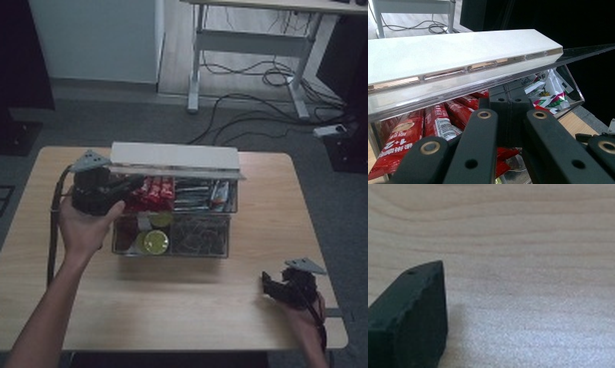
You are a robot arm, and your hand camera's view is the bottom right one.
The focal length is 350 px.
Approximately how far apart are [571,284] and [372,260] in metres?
0.070

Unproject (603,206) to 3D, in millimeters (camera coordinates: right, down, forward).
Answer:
(43, -27, 128)

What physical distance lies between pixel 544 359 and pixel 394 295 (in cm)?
5.1

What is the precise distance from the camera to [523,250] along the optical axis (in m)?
0.123

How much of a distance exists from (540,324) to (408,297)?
0.160 ft

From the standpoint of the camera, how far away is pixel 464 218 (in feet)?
0.432

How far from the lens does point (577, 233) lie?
124mm

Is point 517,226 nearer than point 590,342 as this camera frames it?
No

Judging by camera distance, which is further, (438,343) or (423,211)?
(423,211)

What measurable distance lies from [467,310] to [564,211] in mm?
52

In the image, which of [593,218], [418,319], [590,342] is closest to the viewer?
[418,319]

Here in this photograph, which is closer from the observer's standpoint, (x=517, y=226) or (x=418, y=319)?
(x=418, y=319)

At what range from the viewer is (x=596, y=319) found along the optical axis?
4.28 inches

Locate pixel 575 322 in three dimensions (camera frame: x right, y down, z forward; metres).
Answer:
(0.027, 0.015, 0.109)

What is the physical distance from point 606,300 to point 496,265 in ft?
0.128

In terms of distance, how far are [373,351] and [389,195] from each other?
89 millimetres

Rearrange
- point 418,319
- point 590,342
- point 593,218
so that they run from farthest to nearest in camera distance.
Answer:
point 593,218
point 590,342
point 418,319

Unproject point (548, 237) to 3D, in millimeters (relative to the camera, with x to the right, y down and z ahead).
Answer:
(21, -14, 124)

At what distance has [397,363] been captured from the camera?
6.7 cm

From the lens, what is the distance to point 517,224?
128 millimetres

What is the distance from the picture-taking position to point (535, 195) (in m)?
0.133

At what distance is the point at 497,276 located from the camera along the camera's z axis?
0.391ft

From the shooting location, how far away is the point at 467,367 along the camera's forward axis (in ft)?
0.348
